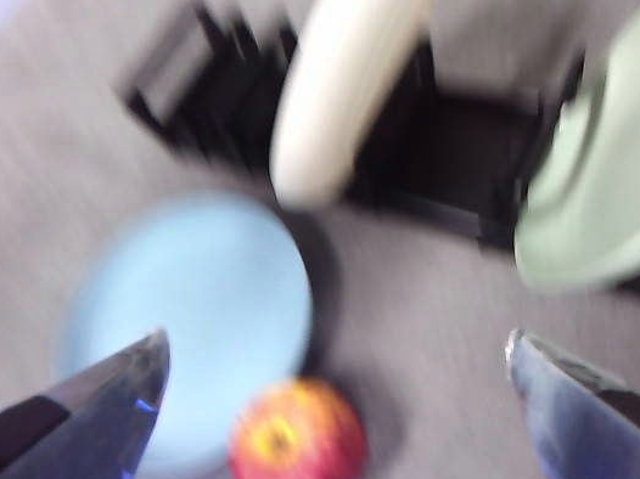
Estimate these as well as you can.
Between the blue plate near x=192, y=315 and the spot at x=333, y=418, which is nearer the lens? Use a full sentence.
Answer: Between the spot at x=333, y=418 and the blue plate near x=192, y=315, the one closer to the camera is the spot at x=333, y=418.
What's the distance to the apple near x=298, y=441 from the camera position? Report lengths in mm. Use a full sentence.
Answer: Seen from the camera, the apple near x=298, y=441 lies at a depth of 277mm.
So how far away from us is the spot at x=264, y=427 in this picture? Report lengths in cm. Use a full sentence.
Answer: Looking through the camera, the spot at x=264, y=427 is about 28.5cm away.
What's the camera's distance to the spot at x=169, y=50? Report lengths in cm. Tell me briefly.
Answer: The depth of the spot at x=169, y=50 is 46.3cm.
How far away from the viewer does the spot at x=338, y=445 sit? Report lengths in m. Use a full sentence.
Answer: From where the picture was taken, the spot at x=338, y=445 is about 0.276m away.
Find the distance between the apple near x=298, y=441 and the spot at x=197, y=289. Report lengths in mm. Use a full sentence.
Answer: The apple near x=298, y=441 and the spot at x=197, y=289 sit about 178mm from each other.
